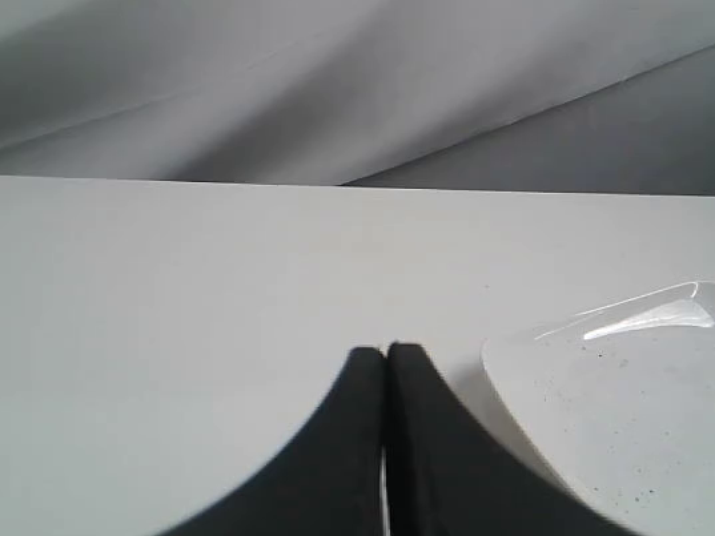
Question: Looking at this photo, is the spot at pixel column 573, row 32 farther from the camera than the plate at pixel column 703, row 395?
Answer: Yes.

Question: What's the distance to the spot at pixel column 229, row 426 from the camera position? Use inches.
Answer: 14.7 inches.

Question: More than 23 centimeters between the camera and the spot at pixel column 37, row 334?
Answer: Yes.

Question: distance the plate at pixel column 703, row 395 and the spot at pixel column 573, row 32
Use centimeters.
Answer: 50.8 centimeters.

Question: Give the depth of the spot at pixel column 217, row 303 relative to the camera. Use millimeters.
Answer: 471 millimeters.

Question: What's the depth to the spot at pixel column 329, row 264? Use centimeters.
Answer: 51.9 centimeters.

